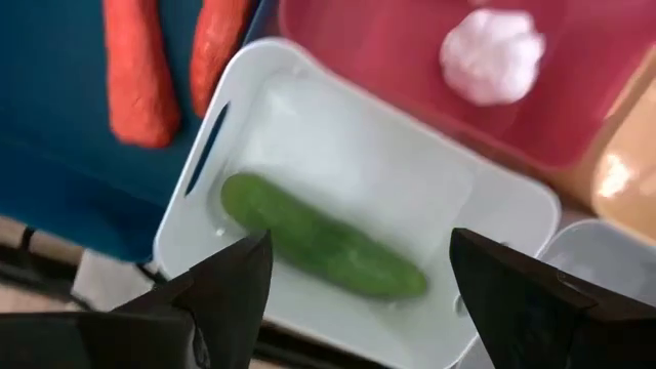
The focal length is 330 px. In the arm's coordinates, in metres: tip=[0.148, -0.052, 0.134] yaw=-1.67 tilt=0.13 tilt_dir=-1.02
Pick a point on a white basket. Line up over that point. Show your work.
White basket: pixel (338, 133)
Where the gripper would land: (326, 162)
Gap right in the picture ≈ 0.009 m
Gap up in the picture ≈ 0.021 m
Picture right, in the arm's axes = (cos(yaw), sin(yaw)) = (cos(-1.67), sin(-1.67)) = (-0.099, -0.995)
Picture up, in the arm's axes = (-sin(yaw), cos(yaw)) = (0.995, -0.099)
Move = gap right * picture right + gap up * picture up = 0.009 * (-0.099, -0.995) + 0.021 * (0.995, -0.099) = (0.020, -0.011) m
New position = tip + move = (0.148, -0.052) + (0.020, -0.011) = (0.168, -0.063) m
Length of the move = sqrt(0.020^2 + (-0.011)^2) = 0.023 m
Lined up before the move (within 0.02 m)? 0.023 >= 0.02, so no
